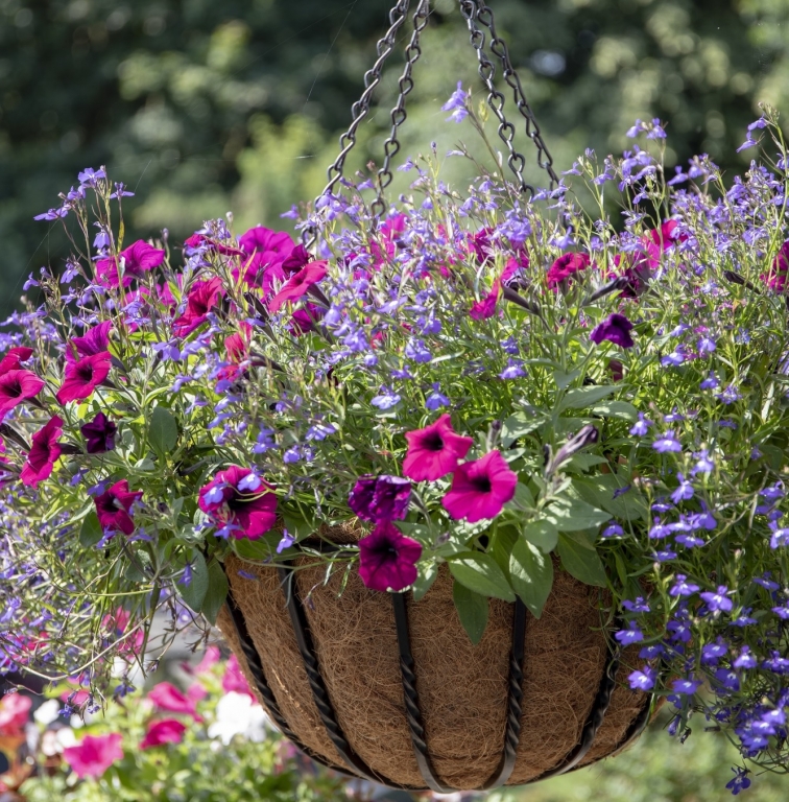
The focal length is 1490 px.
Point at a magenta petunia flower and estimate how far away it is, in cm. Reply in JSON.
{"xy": [240, 502], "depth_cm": 116.2}
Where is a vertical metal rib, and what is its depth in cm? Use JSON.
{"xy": [319, 682], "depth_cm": 125.8}
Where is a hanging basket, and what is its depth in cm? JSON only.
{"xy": [431, 678], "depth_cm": 121.9}
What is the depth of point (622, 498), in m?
1.148
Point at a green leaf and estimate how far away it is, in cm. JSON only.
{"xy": [531, 575], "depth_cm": 111.9}
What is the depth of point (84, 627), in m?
1.358
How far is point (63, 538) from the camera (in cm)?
132.0
